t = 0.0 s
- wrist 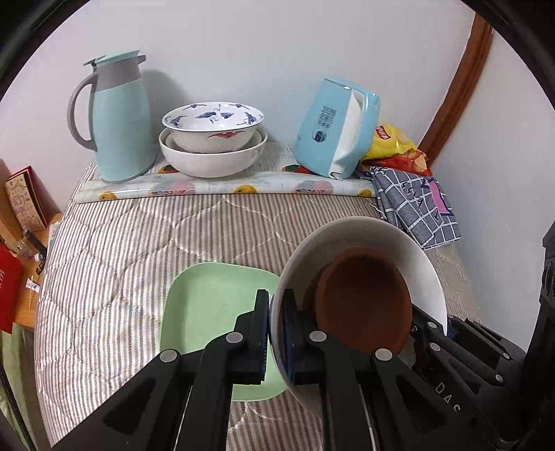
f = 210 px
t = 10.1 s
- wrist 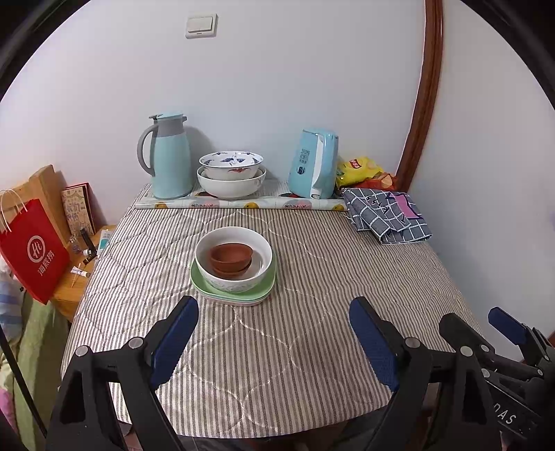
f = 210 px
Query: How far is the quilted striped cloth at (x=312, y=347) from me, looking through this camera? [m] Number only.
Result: 0.298
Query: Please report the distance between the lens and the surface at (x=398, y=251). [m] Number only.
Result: 0.502
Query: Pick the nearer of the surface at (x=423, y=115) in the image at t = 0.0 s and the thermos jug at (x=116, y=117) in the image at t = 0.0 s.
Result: thermos jug at (x=116, y=117) in the image at t = 0.0 s
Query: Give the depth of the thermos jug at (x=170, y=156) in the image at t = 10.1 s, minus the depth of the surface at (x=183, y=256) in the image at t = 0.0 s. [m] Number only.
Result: 0.217
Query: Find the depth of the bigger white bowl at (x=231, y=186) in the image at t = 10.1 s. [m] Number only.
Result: 0.512
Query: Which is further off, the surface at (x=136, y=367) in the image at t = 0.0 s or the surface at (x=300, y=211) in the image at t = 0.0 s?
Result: surface at (x=300, y=211) in the image at t = 0.0 s
